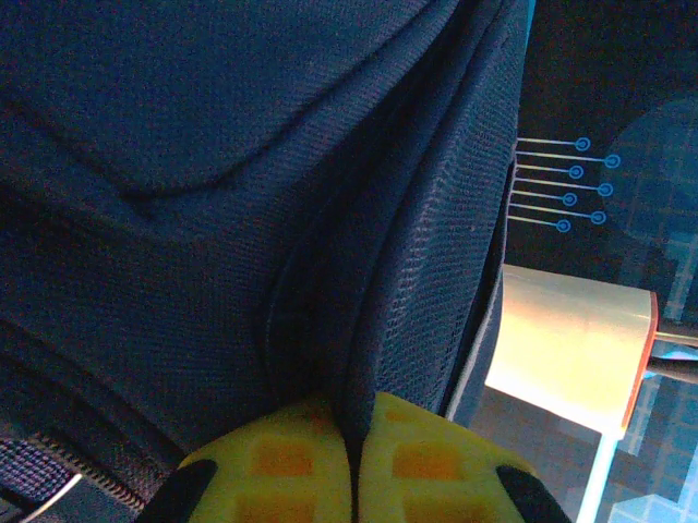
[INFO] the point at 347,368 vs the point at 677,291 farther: The point at 677,291
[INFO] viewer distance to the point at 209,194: 6.8 centimeters
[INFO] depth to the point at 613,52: 53.1 centimeters
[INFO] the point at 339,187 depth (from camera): 8.7 centimeters
